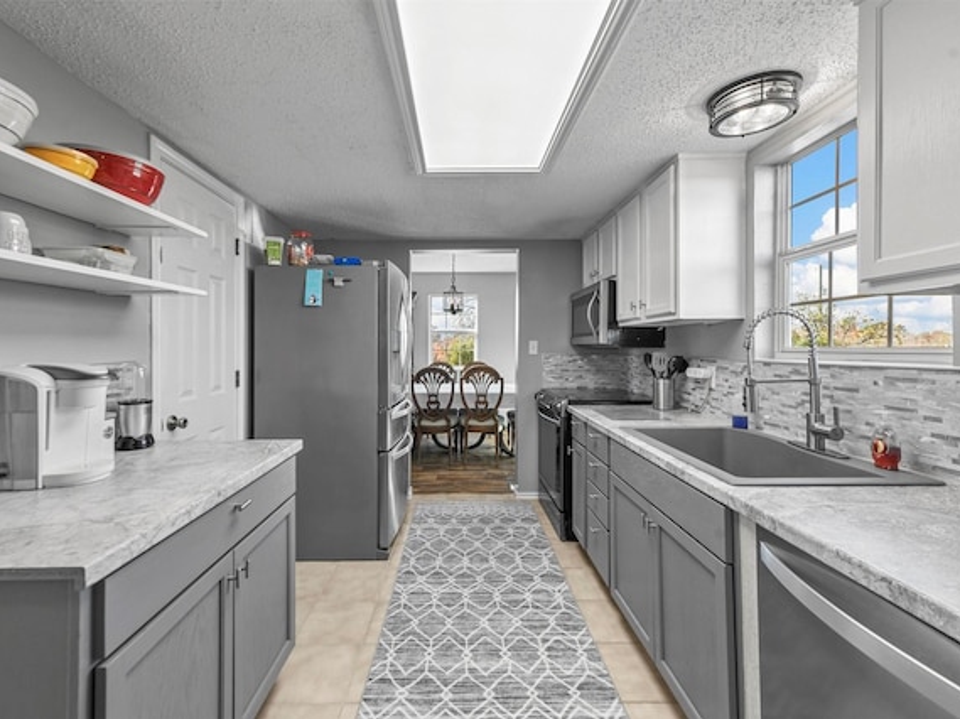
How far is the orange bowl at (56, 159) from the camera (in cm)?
123.7
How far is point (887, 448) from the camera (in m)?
1.417
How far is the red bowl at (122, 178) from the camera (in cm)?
143.5
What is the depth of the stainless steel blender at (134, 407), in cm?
165.6
